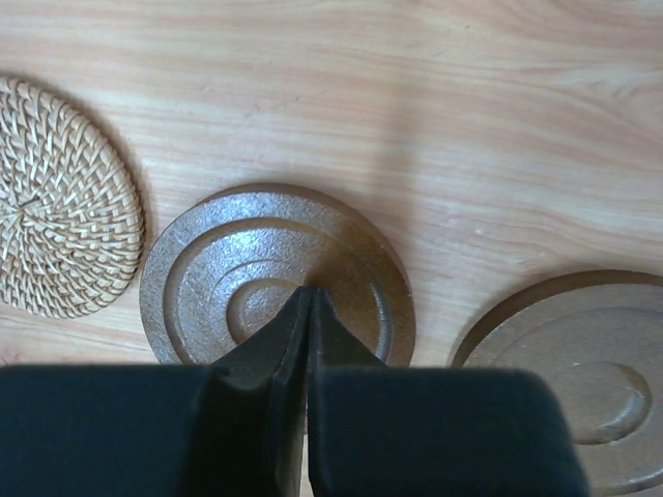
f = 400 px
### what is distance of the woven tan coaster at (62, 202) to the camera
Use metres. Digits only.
0.157

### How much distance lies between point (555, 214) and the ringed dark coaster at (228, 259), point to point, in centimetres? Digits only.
11.7

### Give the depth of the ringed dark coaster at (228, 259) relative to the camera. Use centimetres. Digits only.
14.9

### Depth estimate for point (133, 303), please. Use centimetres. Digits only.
17.4

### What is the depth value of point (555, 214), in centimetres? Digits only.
13.8

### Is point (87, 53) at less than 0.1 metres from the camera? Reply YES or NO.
NO

